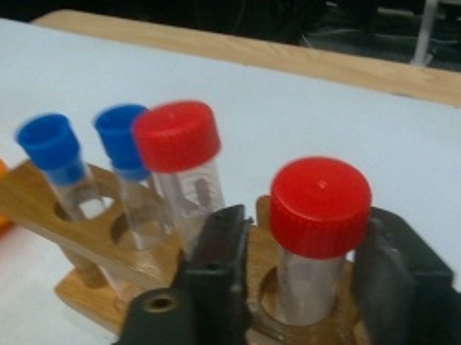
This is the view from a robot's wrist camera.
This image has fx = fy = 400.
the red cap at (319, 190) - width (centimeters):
2
